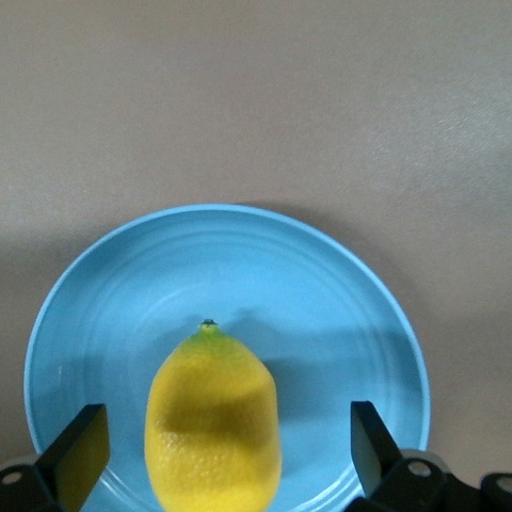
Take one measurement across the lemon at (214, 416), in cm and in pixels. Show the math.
Actual size ≈ 5.6 cm
Opposite edges: (146, 416), (276, 416)
Apparent size = 276 − 146 = 130 px
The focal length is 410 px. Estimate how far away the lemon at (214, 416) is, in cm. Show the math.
Depth = focal length × actual size ÷ apparent size = 410 × 5.6 ÷ 130 = 17.7 cm
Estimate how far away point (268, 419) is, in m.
0.178
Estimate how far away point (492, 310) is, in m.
0.203
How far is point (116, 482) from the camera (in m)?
0.221
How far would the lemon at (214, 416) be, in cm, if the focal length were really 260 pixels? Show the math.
Depth = focal length × actual size ÷ apparent size = 260 × 5.6 ÷ 130 = 11.2 cm
